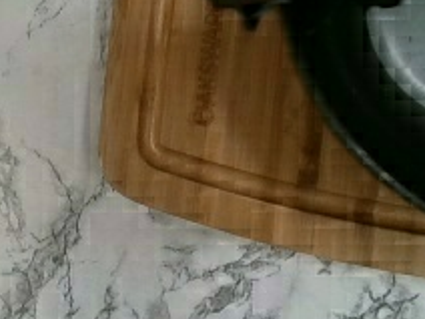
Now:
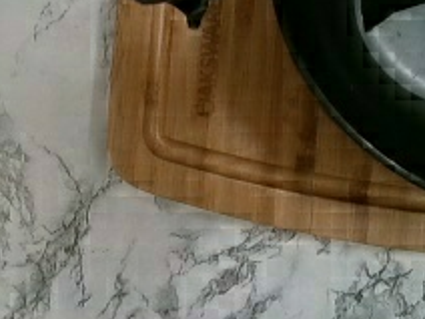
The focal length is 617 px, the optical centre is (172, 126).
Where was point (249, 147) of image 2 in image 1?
[249, 159]
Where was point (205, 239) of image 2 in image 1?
[200, 254]
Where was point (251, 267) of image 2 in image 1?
[248, 285]
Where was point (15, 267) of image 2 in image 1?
[0, 276]
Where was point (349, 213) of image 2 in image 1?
[353, 233]
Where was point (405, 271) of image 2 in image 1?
[411, 296]
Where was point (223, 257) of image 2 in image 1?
[219, 274]
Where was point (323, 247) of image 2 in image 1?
[325, 267]
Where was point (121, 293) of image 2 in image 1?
[110, 308]
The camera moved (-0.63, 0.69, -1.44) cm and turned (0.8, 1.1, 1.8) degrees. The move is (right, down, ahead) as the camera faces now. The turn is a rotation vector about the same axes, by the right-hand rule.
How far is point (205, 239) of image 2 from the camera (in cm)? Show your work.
Match in image 1: (200, 254)
Lens distortion: small
With the camera's turn undone = (200, 254) rotated by (-0.8, -1.1, -1.8) degrees = (192, 262)
Disparity in y = 262 − 239 = 23 px
Pixels from centre = 262 − 126 = 136 px
Depth = (focal length × move down − pixels from centre × move ahead) ÷ disparity = (617 × 0.69 − 136 × (-1.44)) ÷ 23 = (425.73 − (-195.84)) ÷ 23 = 621.57 ÷ 23 = 27.0 cm
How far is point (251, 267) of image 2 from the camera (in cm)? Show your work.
Match in image 1: (248, 285)
Lens distortion: small
With the camera's turn undone = (248, 285) rotated by (-0.8, -1.1, -1.8) degrees = (241, 292)
Disparity in y = 292 − 267 = 25 px
Pixels from centre = 292 − 126 = 166 px
Depth = (focal length × move down − pixels from centre × move ahead) ÷ disparity = (617 × 0.69 − 166 × (-1.44)) ÷ 25 = (425.73 − (-239.04)) ÷ 25 = 664.77 ÷ 25 = 26.6 cm
